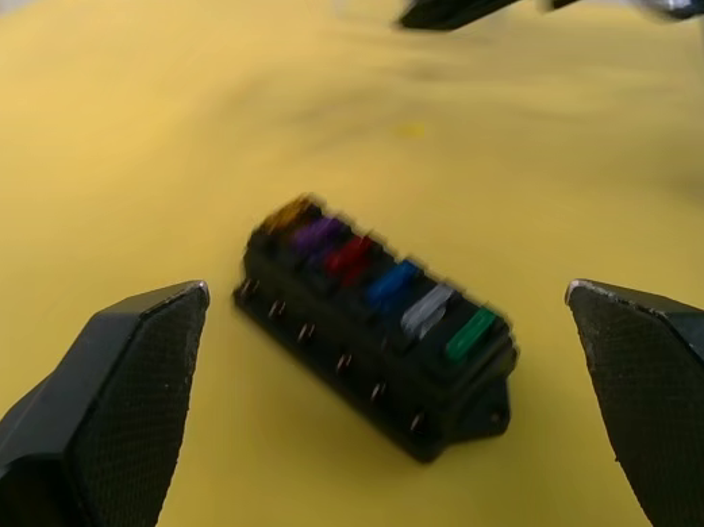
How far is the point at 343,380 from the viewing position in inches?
7.13

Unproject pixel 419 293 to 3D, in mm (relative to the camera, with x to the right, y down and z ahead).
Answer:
(22, 10, 179)

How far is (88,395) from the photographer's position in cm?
6.1

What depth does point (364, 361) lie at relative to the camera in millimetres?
176

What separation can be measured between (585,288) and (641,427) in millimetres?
28

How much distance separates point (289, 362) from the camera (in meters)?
0.200

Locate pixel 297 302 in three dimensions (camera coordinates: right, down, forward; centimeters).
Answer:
(-1.9, 1.4, 19.0)

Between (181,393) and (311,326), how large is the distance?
101mm

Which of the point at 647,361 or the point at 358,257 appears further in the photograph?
the point at 358,257

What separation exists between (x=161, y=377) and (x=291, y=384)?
0.388 feet

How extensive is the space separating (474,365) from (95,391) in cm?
12.3

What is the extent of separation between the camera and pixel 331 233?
0.198 meters

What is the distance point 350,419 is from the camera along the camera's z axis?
184 mm

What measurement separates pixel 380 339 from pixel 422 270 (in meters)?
0.031

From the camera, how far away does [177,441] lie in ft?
0.284

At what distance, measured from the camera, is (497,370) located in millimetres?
173

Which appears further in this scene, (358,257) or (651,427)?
(358,257)

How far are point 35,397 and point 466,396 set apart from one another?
0.127 metres

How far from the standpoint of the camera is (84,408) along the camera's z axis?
5.9 cm

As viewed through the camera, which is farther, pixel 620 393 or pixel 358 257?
pixel 358 257

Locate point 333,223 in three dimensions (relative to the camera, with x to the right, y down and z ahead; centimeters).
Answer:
(-0.7, -1.5, 20.0)
